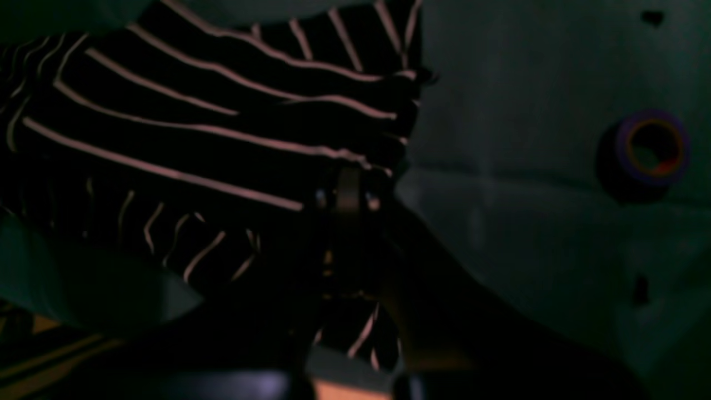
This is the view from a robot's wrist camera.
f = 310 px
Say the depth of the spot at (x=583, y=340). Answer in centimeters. 20.1 centimeters
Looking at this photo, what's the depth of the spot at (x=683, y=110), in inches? 7.9 inches
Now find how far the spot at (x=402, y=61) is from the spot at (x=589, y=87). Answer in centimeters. 12.8 centimeters
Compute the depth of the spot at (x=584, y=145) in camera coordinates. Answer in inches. 8.0 inches
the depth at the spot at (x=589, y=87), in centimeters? 20.5 centimeters
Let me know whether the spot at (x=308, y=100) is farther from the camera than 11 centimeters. yes
